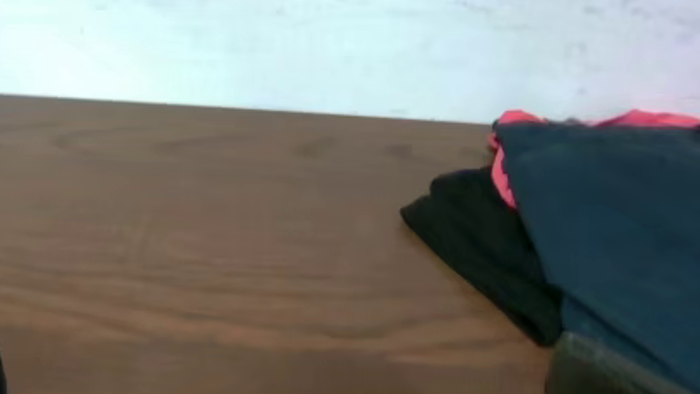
how far the spot at [651, 389] from the spot at [114, 275]
[inches] Reply in plain English.
=> I'd say 13.6 inches.
What depth would a depth sensor at the camera report for the spot at [586, 261]? [inches] Reply in plain English.
=> 15.0 inches from the camera.
how about the spot at [108, 197], is it farther than 40 inches from the camera
=> Nope.
What's the length of the vector from the spot at [108, 197] to the spot at [143, 205]? [inches] Reply in plain English.
=> approx 1.3 inches
Need to know how much deeper the spot at [84, 391] is than the spot at [651, 389]. [inches] Reply in plain English.
=> Close to 8.0 inches.
Which object has the greater depth, the spot at [114, 275] or the spot at [143, 205]? Reply in plain English.
=> The spot at [143, 205] lies farther out.
Give me the depth of the spot at [579, 89]. [inches] Reply in plain English.
=> It's about 24.7 inches away.
What's the length of the vector from the spot at [586, 261] to the spot at [579, 89]? [inches] Reply in plain English.
=> approx 12.0 inches
